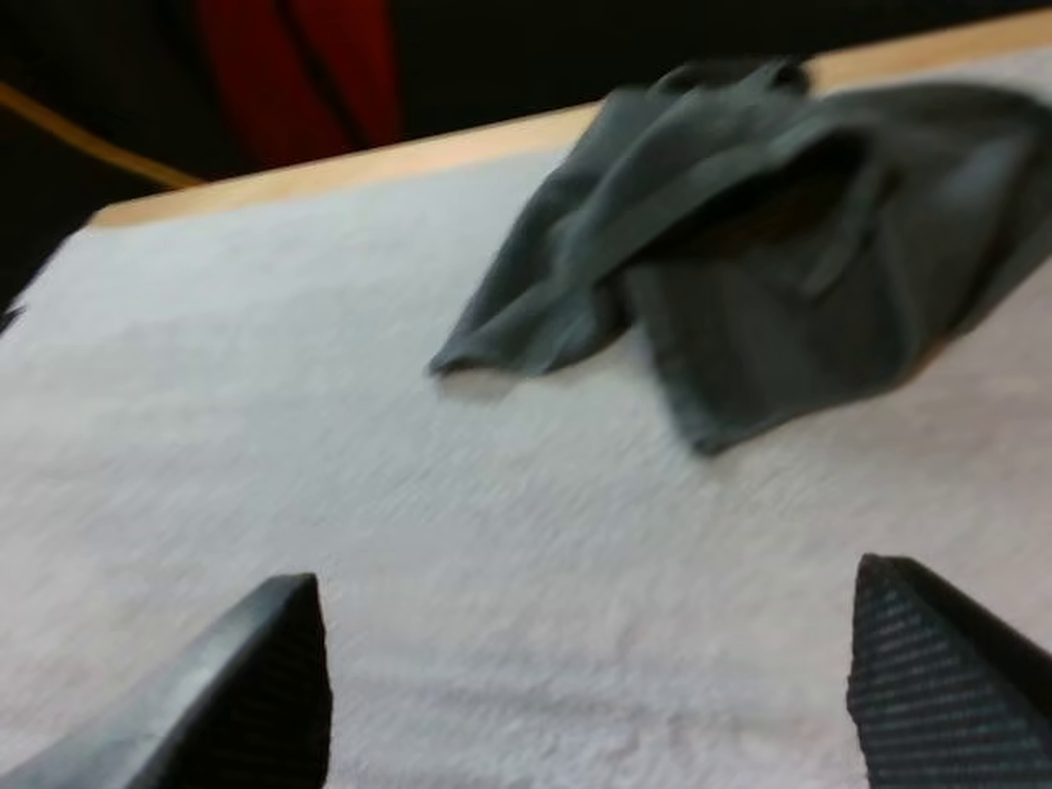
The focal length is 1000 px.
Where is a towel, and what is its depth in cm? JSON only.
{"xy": [756, 222], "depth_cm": 51.0}
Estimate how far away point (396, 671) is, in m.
0.46
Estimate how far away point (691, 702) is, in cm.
39.2
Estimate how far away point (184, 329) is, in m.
0.77
